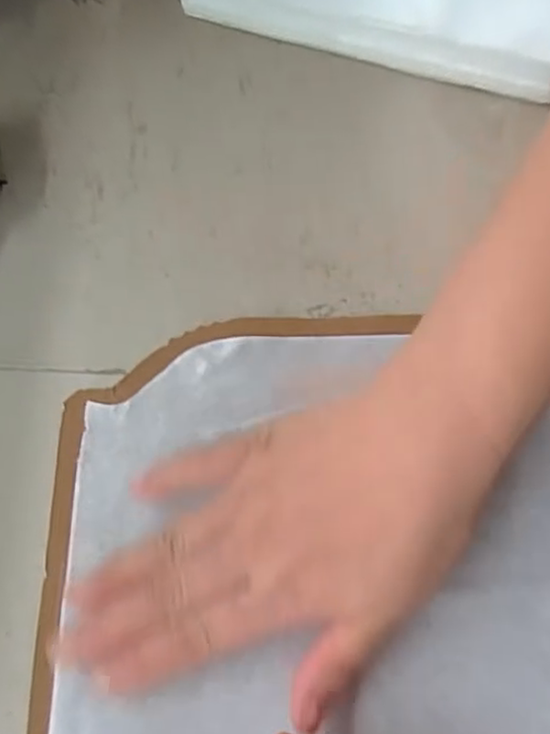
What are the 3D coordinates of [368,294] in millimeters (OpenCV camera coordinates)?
(43, -32, 323)

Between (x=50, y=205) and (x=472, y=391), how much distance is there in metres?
0.230

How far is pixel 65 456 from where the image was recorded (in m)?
0.295

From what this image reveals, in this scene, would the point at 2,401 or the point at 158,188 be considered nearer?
the point at 2,401

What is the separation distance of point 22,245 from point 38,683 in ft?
0.660

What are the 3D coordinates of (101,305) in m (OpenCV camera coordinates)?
(-0.082, -0.027, 0.321)

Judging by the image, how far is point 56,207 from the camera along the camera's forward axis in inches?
13.58

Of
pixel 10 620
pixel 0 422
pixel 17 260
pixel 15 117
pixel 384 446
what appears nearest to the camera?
pixel 384 446

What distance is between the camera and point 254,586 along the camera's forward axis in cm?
23.7

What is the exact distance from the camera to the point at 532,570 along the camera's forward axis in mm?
271

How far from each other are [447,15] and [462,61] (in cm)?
2.3

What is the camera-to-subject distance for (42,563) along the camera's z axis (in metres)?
0.276

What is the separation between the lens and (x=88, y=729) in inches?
9.73

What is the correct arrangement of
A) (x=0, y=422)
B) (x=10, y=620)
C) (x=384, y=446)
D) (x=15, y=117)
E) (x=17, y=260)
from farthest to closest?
1. (x=15, y=117)
2. (x=17, y=260)
3. (x=0, y=422)
4. (x=10, y=620)
5. (x=384, y=446)

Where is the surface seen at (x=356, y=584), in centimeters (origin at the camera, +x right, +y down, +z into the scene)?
(2.8, 7.6, 23.0)

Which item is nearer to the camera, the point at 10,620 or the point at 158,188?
the point at 10,620

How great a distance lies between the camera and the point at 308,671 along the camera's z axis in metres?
0.235

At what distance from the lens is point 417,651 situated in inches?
10.10

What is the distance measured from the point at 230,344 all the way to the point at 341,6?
7.06 inches

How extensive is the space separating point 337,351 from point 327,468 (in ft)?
0.270

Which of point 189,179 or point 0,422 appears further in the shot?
point 189,179

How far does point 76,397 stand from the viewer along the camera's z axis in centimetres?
30.4

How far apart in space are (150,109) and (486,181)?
17.3 cm
